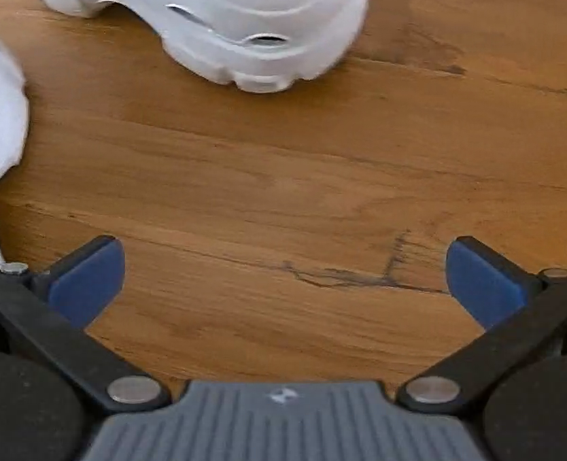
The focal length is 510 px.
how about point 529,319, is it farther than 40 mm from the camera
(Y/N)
Y
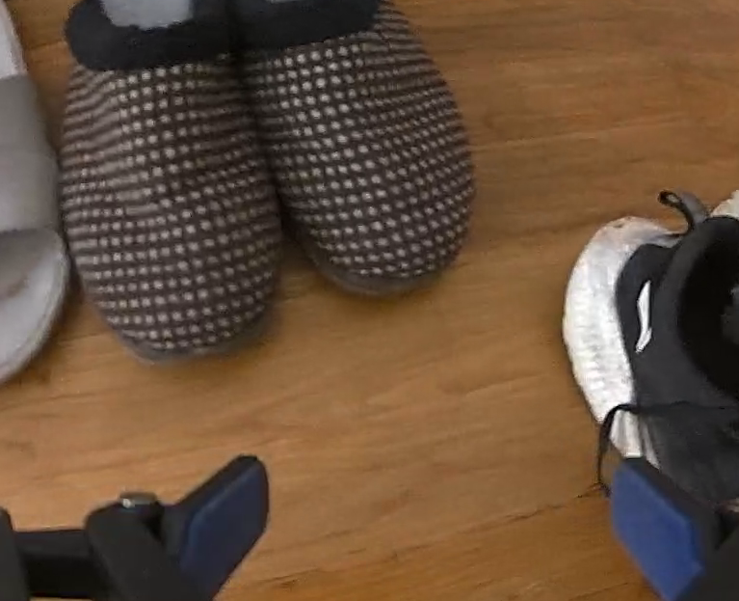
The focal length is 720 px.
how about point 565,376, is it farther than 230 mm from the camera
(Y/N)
Y
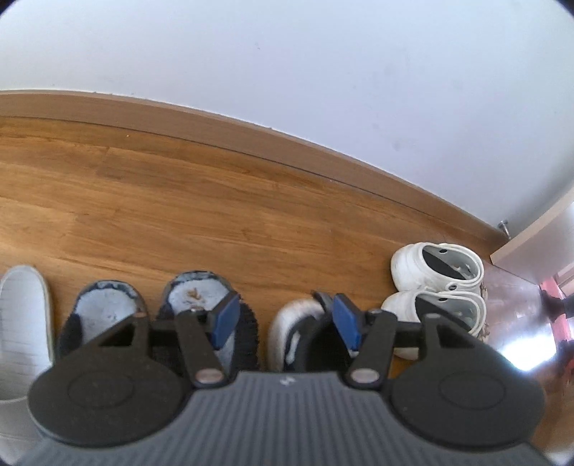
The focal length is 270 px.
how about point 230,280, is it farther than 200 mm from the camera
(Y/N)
Y
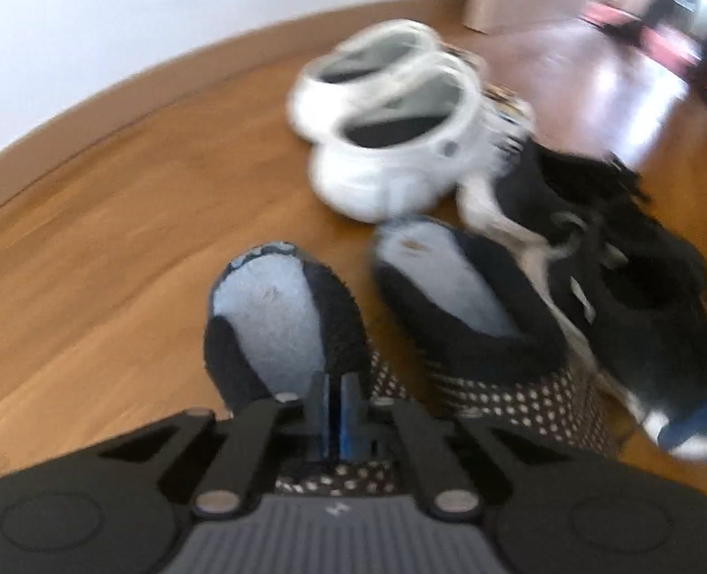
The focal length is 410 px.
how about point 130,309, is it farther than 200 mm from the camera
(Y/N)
Y
